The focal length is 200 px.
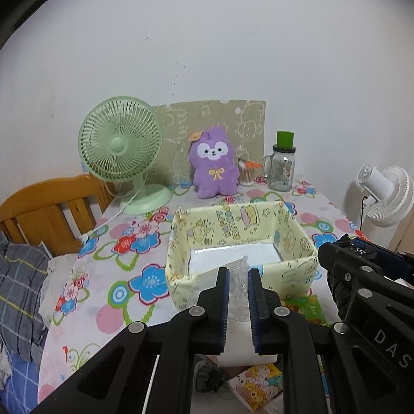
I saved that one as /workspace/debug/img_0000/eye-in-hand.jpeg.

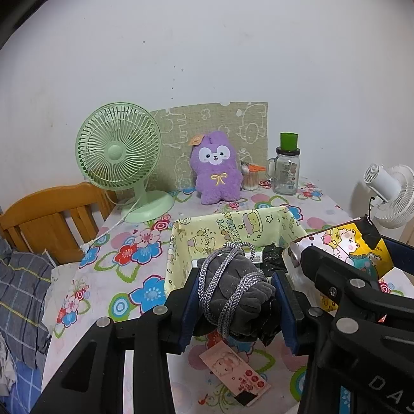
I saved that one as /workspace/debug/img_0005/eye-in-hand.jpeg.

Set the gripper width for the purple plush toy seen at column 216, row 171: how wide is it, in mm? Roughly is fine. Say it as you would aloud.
One hundred twenty-five millimetres.
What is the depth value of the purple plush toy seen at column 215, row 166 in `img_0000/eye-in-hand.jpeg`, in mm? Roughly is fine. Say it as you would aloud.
Five hundred forty-one millimetres.
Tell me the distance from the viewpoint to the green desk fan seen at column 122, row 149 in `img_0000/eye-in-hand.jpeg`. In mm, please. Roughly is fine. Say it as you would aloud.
Three hundred sixty-two millimetres.
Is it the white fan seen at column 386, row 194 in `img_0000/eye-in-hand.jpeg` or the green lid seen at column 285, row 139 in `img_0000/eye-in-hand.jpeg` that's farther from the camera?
The white fan.
